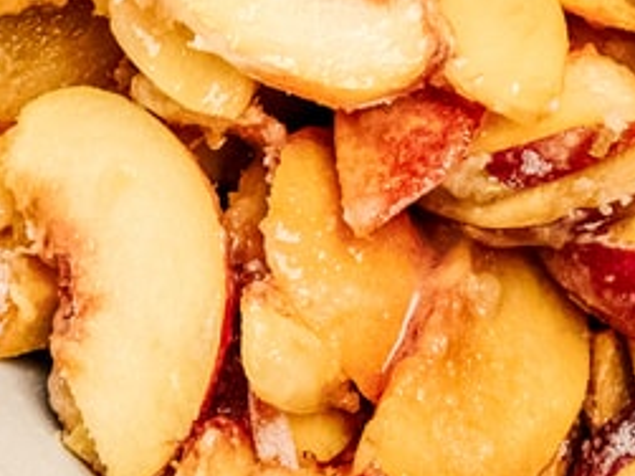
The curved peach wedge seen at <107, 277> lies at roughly 18.0 inches from the camera.
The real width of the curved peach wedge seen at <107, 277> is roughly 0.9 inches.
